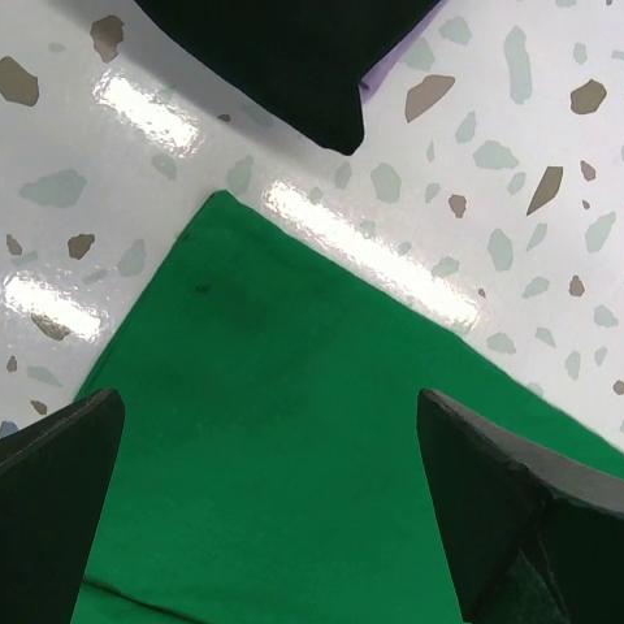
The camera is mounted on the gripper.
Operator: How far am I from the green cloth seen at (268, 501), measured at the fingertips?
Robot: around 11.5 cm
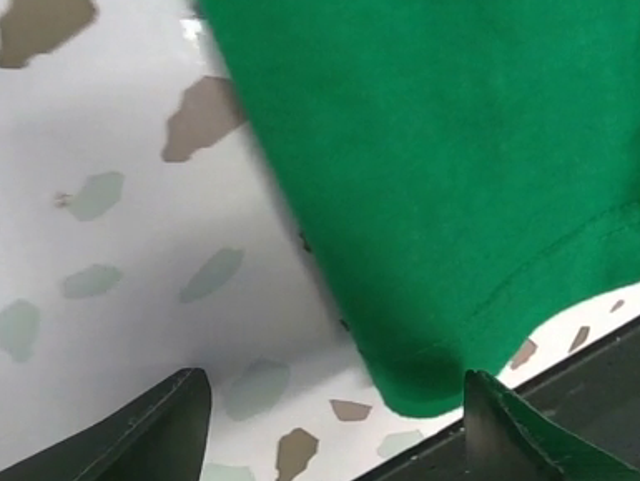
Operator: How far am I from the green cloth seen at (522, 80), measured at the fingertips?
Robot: around 7.8 cm
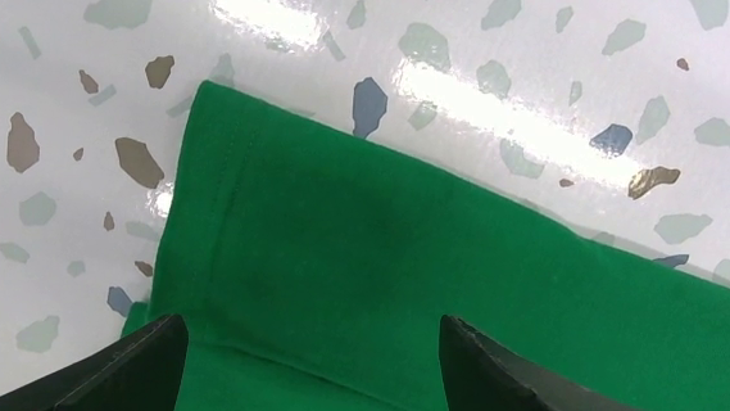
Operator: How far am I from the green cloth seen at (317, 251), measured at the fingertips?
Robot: around 4.4 cm
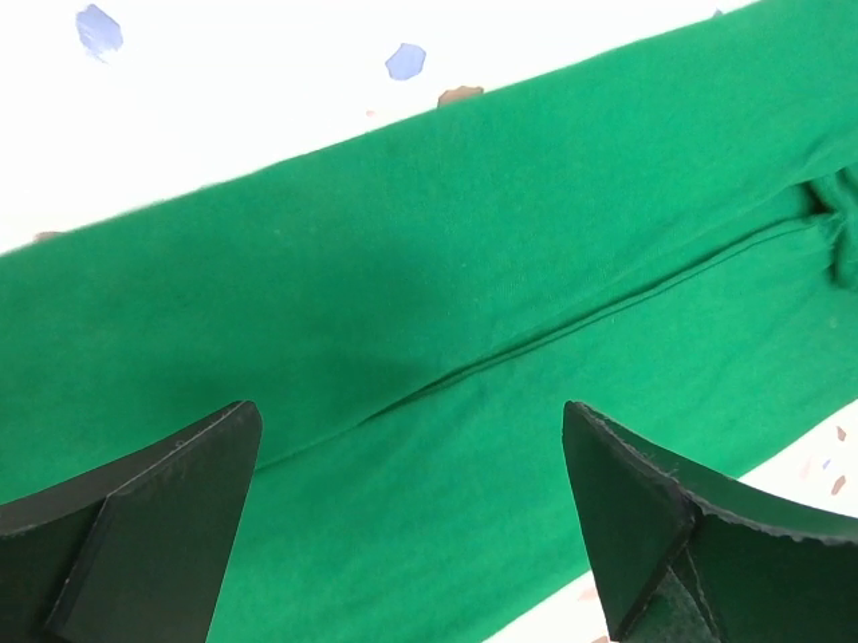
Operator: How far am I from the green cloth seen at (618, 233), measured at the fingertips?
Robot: around 12.2 cm
